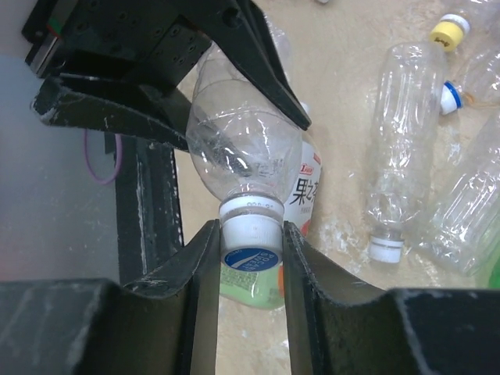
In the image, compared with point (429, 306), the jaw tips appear higher.
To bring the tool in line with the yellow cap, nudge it right.
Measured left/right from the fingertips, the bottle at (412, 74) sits 14.6 cm to the right.
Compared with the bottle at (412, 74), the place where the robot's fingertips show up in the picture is lower.
